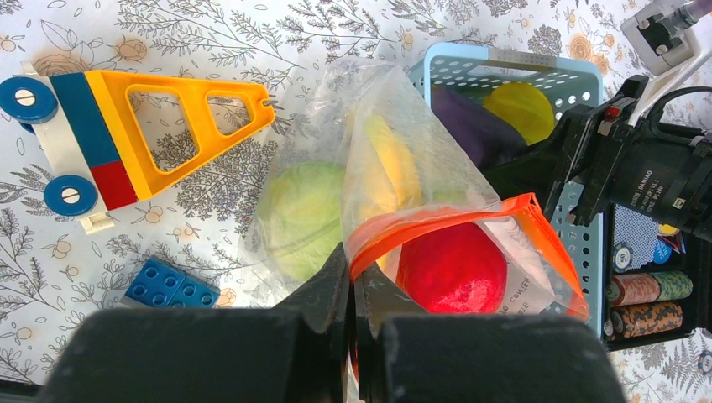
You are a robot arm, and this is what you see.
Measured from the camera, the blue brick at (70,84) is 9.5 inches away.
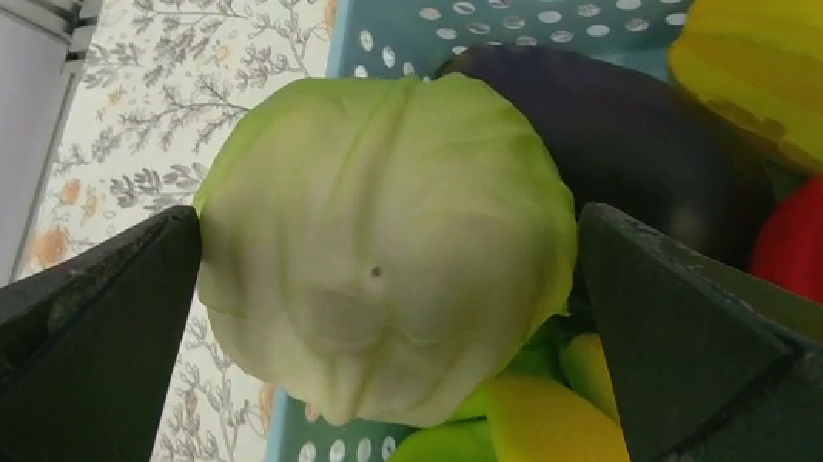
Measured from the camera, the pale green toy cabbage at (384,200) is 5.1 inches away.
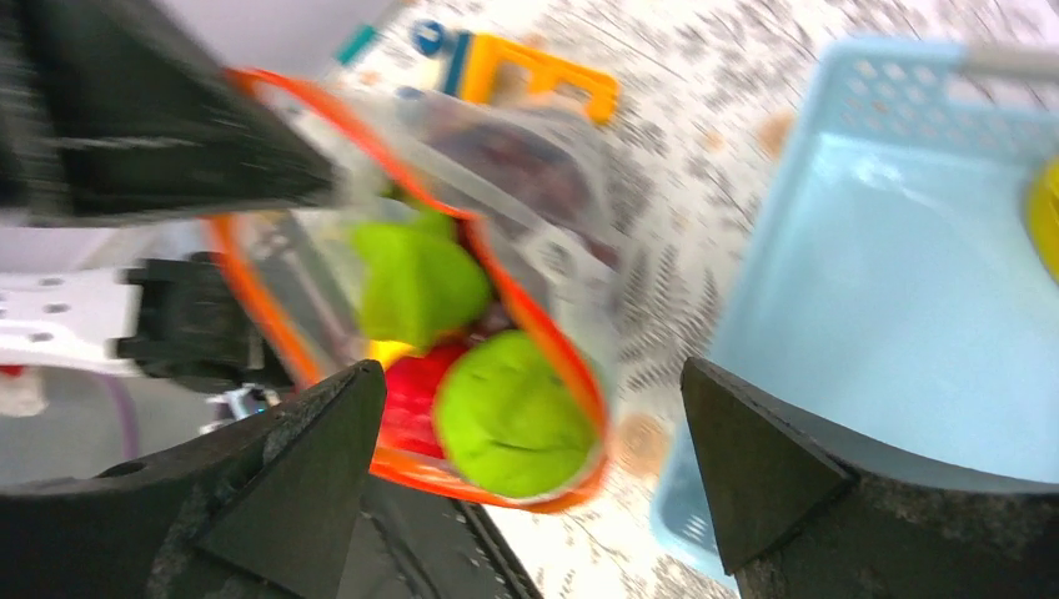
Measured from the camera, the wrinkled green ball at (516,436) is 7.8 inches away.
